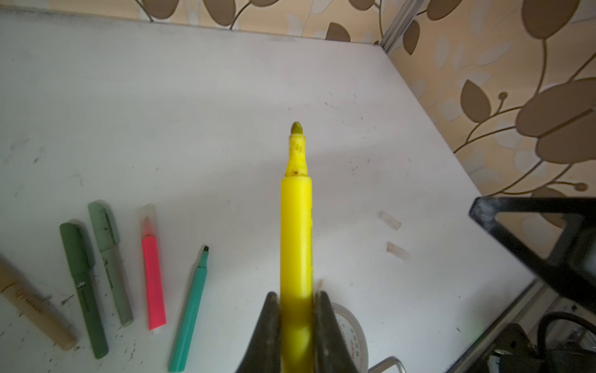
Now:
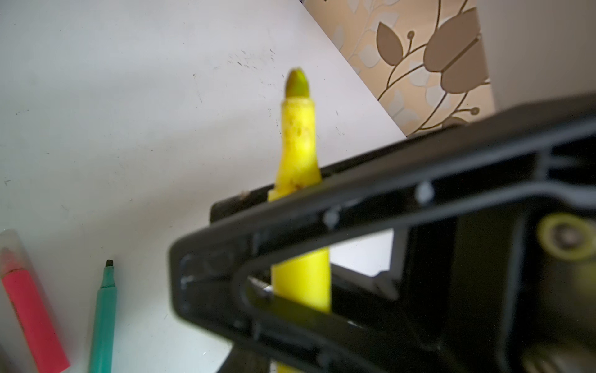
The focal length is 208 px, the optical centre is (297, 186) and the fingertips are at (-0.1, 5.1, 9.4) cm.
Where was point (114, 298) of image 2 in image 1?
[204, 278]
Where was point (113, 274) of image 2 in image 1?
[207, 258]
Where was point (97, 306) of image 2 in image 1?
[193, 280]
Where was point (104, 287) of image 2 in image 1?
[199, 267]
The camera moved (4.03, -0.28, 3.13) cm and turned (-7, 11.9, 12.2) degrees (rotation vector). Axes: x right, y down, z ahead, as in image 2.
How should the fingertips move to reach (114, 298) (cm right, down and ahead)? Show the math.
Match in image 1: (204, 278)
Lens distortion: small
With the camera's turn undone = (204, 278) rotated by (7, -11.9, -12.2) degrees = (175, 280)
Parallax in x = 175 - 114 = 61 px
Pixels from centre = 175 - 297 = -122 px
Depth = (focal length · move right - pixels from centre · move ahead) / parallax = (208 · 4.03 - (-122) · 3.13) / 61 = (838.24 - (-381.86)) / 61 = 1220.1 / 61 = 20.0 cm
Right of the camera ≈ -17.6 cm
Down from the camera ≈ 10.1 cm
From the fingertips = (right, down, depth) - fingertips = (-17.6, 10.1, 20.0) - (-0.1, 5.1, 9.4) = (-17.5, 5.0, 10.6) cm
Between the fingers? no
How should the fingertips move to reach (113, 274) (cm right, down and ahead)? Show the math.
Match in image 1: (207, 258)
Lens distortion: small
With the camera's turn undone = (207, 258) rotated by (7, -11.9, -12.2) degrees = (172, 260)
Parallax in x = 172 - 113 = 59 px
Pixels from centre = 172 - 297 = -125 px
Depth = (focal length · move right - pixels from centre · move ahead) / parallax = (208 · 4.03 - (-125) · 3.13) / 59 = (838.24 - (-391.25)) / 59 = 1229.49 / 59 = 20.8 cm
Right of the camera ≈ -18.4 cm
Down from the camera ≈ 8.2 cm
From the fingertips = (right, down, depth) - fingertips = (-18.4, 8.2, 20.8) - (-0.1, 5.1, 9.4) = (-18.3, 3.1, 11.4) cm
Between the fingers? no
